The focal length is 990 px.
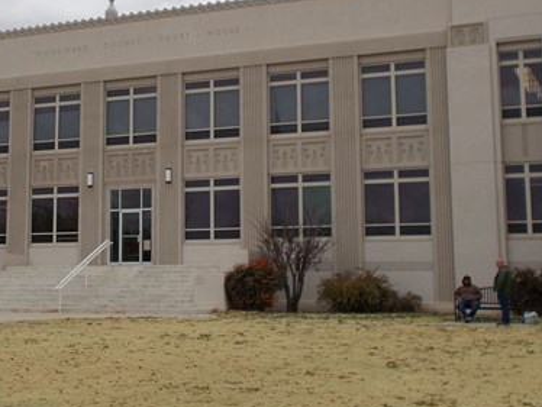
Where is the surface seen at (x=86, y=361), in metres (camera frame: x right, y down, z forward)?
(-2.77, 2.37, 14.93)

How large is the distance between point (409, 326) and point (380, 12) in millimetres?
13017

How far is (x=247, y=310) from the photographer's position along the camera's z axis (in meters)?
28.6

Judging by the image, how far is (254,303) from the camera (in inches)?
1137

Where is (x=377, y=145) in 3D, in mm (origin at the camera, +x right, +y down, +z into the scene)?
(3250, -1784, 30714)

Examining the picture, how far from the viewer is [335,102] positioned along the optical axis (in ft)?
102

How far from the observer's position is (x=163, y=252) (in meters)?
33.0

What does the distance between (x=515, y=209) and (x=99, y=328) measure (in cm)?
1355

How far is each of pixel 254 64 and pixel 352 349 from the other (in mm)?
17556

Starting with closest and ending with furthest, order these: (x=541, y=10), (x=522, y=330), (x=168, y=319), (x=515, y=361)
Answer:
(x=515, y=361), (x=522, y=330), (x=168, y=319), (x=541, y=10)

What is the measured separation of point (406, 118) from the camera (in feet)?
100

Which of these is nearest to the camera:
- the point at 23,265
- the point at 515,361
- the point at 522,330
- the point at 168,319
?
the point at 515,361

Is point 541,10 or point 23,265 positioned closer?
point 541,10

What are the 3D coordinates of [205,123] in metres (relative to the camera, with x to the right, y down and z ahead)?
(-2.20, -2.66, 33.14)

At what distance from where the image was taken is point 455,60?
2955 cm

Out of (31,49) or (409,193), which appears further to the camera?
(31,49)

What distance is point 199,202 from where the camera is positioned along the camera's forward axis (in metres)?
33.0

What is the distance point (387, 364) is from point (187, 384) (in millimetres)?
3192

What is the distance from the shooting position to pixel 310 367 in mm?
14156

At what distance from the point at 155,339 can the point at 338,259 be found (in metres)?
13.0

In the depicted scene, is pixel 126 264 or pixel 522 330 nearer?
pixel 522 330

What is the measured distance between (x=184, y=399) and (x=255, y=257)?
19.1 m

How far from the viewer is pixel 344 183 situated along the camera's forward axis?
30.8 metres
